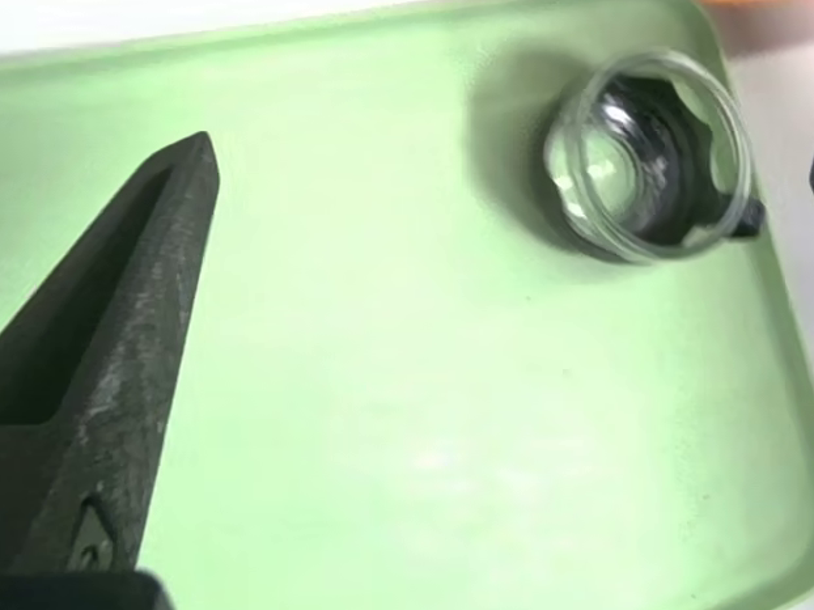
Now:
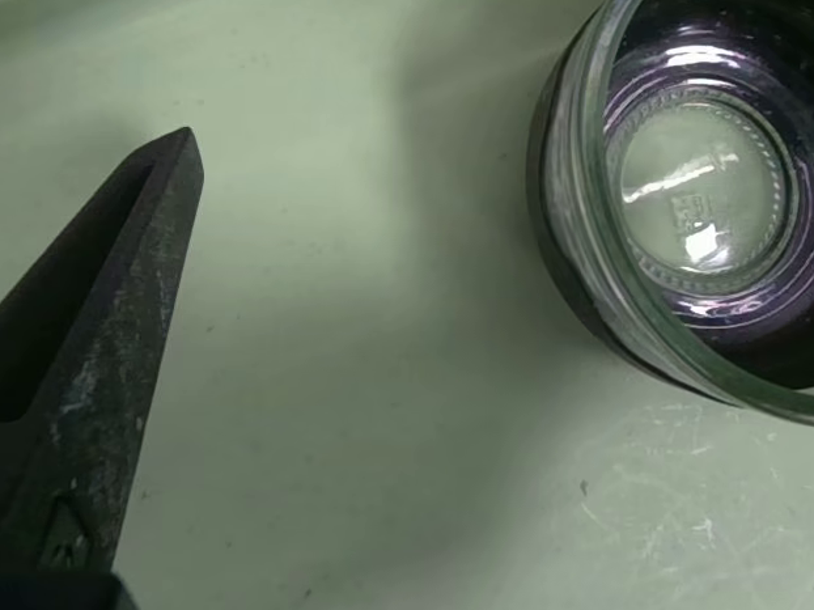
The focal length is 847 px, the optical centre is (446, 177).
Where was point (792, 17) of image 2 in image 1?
[651, 103]
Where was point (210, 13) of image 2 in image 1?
[390, 51]
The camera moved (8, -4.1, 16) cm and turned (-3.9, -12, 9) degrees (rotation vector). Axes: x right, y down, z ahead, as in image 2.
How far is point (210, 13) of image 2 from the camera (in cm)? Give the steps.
In image 1: (390, 51)
Lens distortion: small
Without the rotation = (390, 51) rotated by (3.9, 12, -9) degrees = (544, -13)
Shift in x = 544 - 210 = 334 px
Pixels from centre = 544 - 446 = 98 px
Depth = (focal length * move right - pixels from centre * move ahead) / shift = (847 * 8 - 98 * 16) / 334 = (6776 - 1568) / 334 = 5208 / 334 = 15.6 cm
